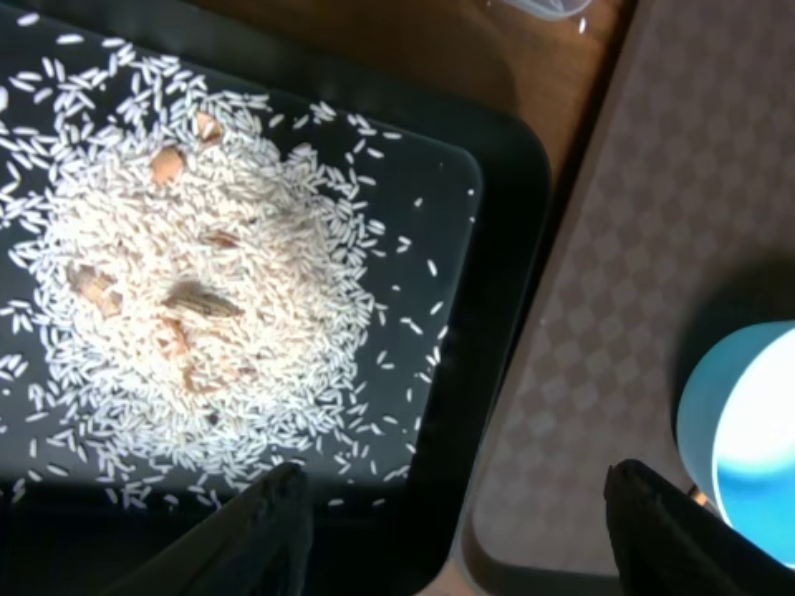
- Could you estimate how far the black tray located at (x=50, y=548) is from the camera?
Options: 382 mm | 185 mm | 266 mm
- 185 mm
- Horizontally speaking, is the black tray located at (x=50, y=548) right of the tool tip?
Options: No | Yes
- No
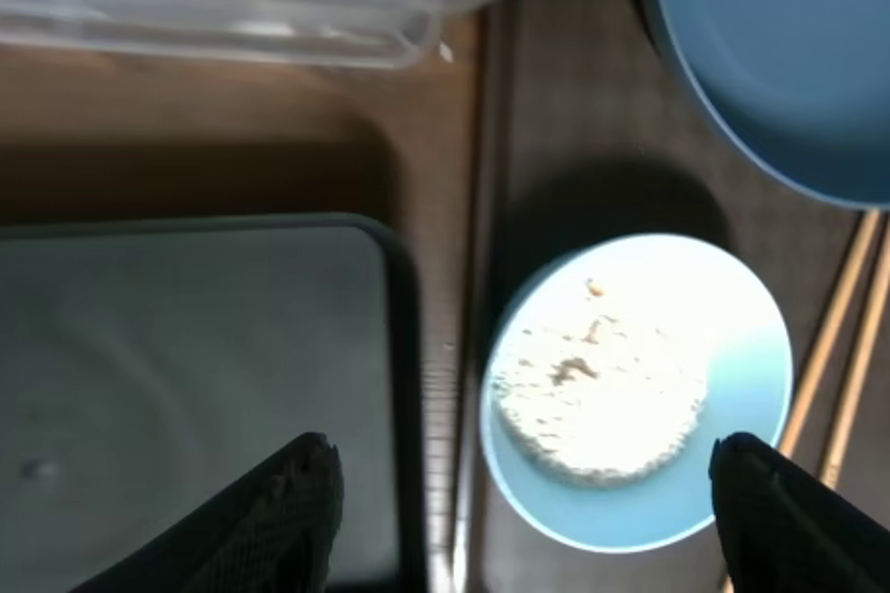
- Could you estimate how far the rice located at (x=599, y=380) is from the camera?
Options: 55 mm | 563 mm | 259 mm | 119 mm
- 259 mm
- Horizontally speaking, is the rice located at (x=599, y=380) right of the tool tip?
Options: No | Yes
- Yes
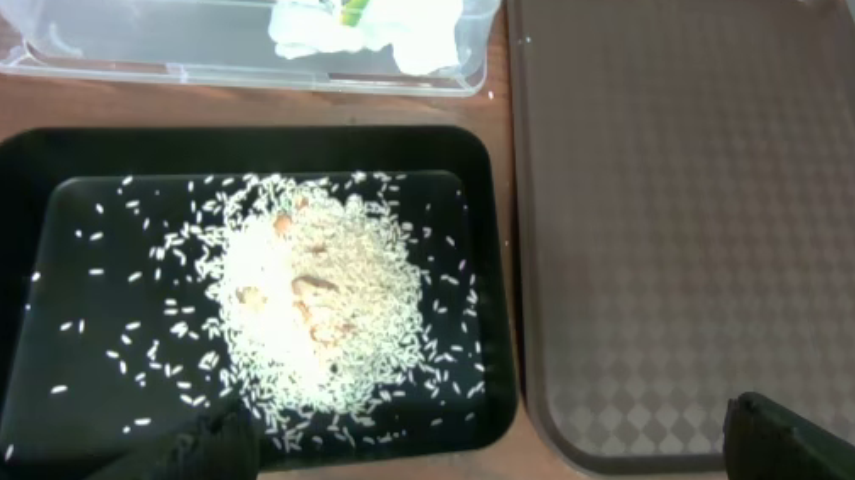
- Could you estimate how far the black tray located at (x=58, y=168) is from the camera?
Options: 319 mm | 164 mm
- 319 mm
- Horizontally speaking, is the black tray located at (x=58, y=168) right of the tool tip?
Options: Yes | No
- No
